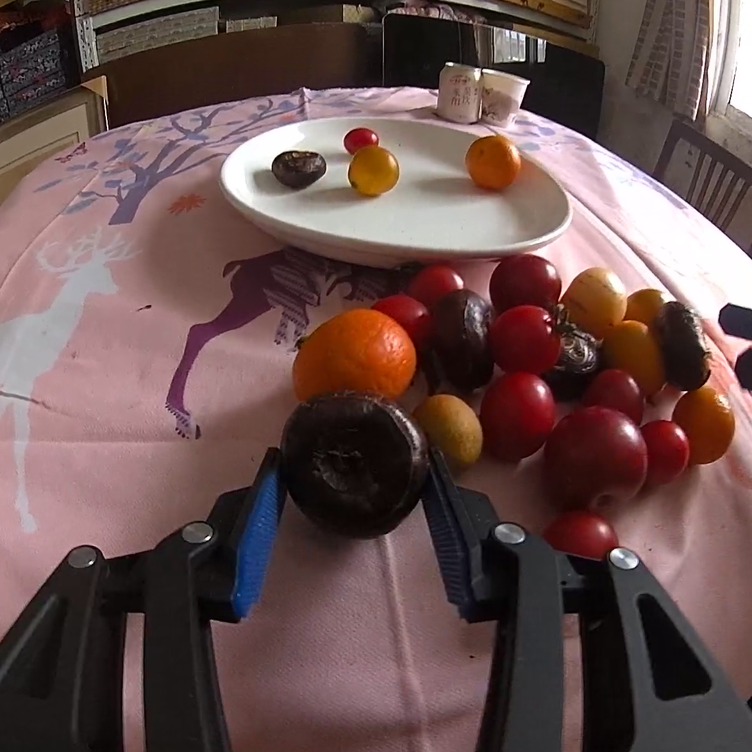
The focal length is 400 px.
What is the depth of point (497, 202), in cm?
28.3
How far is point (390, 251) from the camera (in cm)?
18.1
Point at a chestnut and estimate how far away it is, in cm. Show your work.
Location: (354, 461)
Endpoints: (280, 453), (427, 477)
Size in the image = sqrt((427 - 280)**2 + (477 - 453)**2) = 149 px
True size ~ 4.2 cm
Depth = focal length * true size / size in the image = 400 * 4.2 / 149 = 11.3 cm
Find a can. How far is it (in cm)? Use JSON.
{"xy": [458, 93], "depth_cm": 45.3}
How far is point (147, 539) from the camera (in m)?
0.117
